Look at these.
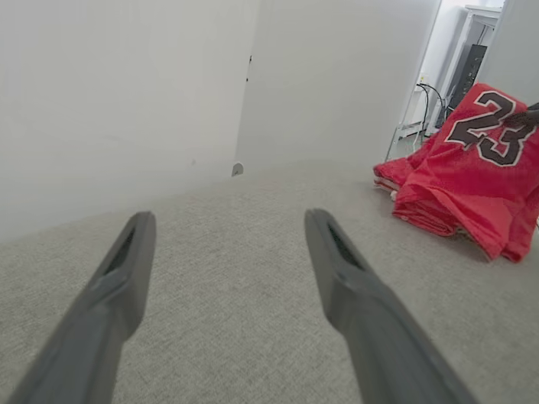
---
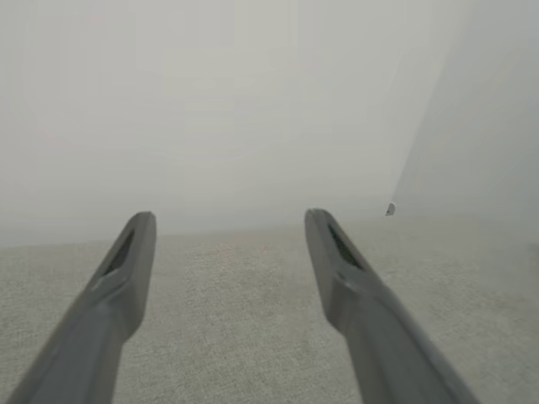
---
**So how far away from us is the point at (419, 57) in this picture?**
61.2 centimetres

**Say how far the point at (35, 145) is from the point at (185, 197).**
20.5 centimetres

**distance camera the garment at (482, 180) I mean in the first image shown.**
42.5 centimetres

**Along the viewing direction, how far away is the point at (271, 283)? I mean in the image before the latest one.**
27.5 centimetres

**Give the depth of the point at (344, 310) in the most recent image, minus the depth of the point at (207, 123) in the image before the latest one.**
-51.9 centimetres

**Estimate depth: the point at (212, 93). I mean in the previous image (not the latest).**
57.9 centimetres

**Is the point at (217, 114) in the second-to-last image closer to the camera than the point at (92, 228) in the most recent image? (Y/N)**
N

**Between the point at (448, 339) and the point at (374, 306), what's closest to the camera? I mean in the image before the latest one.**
the point at (374, 306)

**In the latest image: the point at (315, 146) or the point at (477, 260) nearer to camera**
the point at (477, 260)

